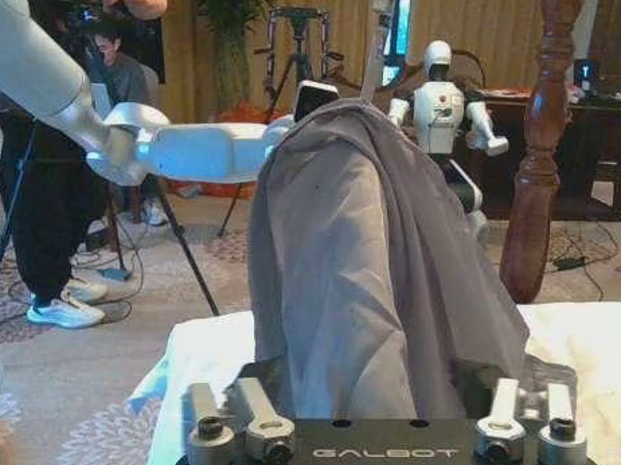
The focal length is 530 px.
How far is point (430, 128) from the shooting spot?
2.889 m

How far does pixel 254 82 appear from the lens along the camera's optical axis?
4828 mm

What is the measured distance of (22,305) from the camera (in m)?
2.207

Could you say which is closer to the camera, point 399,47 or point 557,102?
point 557,102

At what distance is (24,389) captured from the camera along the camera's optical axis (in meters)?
1.698

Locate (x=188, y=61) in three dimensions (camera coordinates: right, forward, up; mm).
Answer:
(-1091, 4882, 1547)

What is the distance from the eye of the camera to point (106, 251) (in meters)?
2.770

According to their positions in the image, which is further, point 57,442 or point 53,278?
point 53,278

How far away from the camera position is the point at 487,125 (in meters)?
2.823

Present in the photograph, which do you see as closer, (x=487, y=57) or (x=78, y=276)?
(x=78, y=276)

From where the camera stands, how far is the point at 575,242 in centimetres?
316.6

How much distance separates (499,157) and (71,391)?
2831 mm

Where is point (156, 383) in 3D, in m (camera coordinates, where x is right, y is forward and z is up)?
(-0.252, 0.872, -0.250)

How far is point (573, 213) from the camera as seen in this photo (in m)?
3.580

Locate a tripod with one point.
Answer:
(295,49)

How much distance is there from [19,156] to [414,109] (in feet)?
6.433

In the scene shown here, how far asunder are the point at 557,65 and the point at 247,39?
4102mm

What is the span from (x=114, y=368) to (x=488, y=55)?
4836 mm
